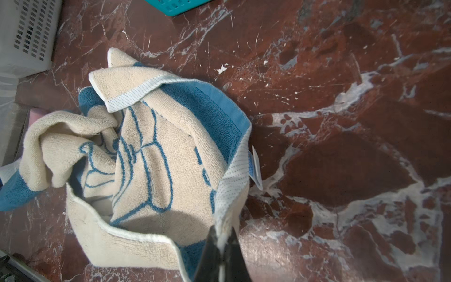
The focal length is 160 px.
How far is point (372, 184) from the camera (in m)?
0.123
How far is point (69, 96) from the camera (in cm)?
34.7
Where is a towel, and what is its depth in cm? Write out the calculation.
Pixel: (148, 161)
Endpoints: (94, 264), (180, 77)
Size in pixels = √((180 - 94)² + (264 - 77)²) = 206 px
True size ≈ 23.1 cm
Distance from the camera = focal length × true size / size in pixels = 160 × 23.1 / 206 = 17.9 cm
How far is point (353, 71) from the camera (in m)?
0.138
